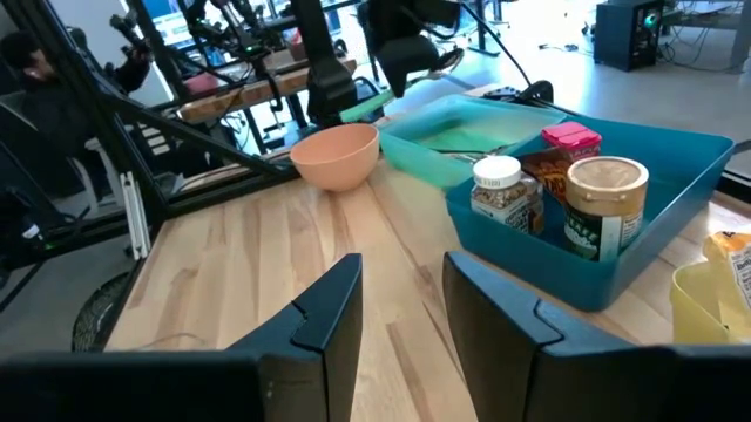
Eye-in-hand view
### Give three numbers, x, y, z, in cm: the position of the tan lid relative to the camera, with axes x right, y up, z backward.
18.2, 0.2, -29.9

### The camera defines the axes x right, y up, z backward. What's the position of the white-capped jar relative to it in cm?
11.7, 1.4, -36.3

